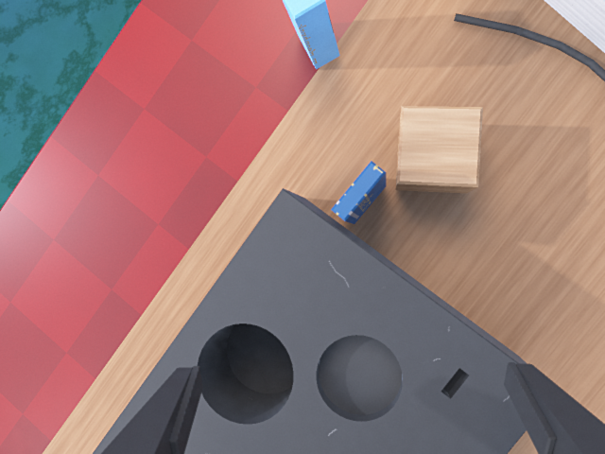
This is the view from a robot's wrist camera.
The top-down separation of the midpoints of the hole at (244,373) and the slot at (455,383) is 0.080 metres.
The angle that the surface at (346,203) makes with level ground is 1°.
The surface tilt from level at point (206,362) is 90°.
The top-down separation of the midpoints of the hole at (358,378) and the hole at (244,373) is 0.045 metres.
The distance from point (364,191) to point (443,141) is 0.045 metres.
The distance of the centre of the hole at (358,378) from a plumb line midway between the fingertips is 0.012 metres.
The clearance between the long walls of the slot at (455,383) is 0.004 metres.
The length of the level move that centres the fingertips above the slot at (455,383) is 0.037 metres.
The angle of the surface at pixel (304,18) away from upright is 1°.
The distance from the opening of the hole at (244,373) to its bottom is 0.037 metres.
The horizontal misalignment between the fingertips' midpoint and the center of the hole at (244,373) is 0.047 metres.
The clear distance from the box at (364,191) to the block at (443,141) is 0.005 metres.
